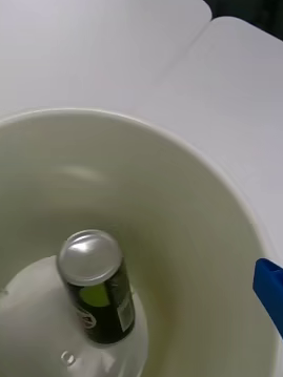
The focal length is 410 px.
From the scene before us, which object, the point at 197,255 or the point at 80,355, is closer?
the point at 197,255

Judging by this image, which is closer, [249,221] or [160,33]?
[249,221]

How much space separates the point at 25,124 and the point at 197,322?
0.17 metres

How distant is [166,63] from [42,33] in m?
0.18

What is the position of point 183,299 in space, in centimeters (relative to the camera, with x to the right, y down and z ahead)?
(2.9, 7.9, 30.7)

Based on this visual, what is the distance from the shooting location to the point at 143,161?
0.27 m

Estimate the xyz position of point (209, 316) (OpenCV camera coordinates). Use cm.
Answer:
(4.2, 8.1, 27.3)

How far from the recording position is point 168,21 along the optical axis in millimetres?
602

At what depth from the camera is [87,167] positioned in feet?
0.94

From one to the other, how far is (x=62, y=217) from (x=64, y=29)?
355mm

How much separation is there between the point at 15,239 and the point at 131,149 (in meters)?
0.12

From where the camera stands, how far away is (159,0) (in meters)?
0.62

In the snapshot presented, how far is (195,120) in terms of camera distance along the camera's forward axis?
0.53 metres

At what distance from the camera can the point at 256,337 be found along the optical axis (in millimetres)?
227

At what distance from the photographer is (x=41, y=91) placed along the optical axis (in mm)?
517

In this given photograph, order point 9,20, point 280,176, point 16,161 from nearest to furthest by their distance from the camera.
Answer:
point 16,161, point 280,176, point 9,20

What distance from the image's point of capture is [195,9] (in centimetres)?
62.0
